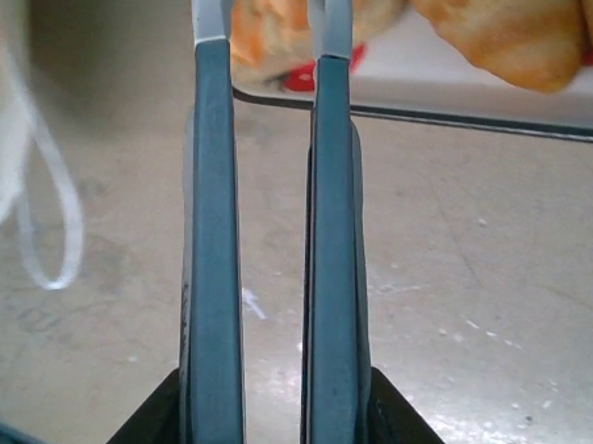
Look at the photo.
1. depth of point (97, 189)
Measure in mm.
Close to 373 mm.
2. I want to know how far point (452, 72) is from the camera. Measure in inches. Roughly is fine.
Estimated at 10 in.
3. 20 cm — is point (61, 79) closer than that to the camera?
nope
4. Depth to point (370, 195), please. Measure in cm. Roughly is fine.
28 cm or so.
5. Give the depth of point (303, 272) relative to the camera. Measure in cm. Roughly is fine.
I'd say 30 cm.
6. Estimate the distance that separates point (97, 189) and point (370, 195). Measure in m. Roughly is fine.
Looks like 0.21 m.
